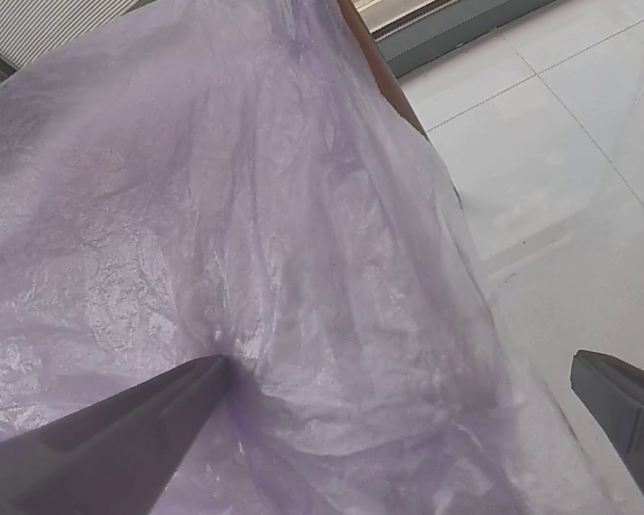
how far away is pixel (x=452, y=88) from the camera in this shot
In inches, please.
I'd estimate 22 inches.
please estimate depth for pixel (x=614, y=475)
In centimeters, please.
Close to 35 centimeters.
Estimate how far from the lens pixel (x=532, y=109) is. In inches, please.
Looks like 20 inches.
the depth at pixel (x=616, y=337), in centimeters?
Looks like 38 centimeters.
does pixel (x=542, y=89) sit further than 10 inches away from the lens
Yes
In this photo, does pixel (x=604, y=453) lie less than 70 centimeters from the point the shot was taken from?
Yes
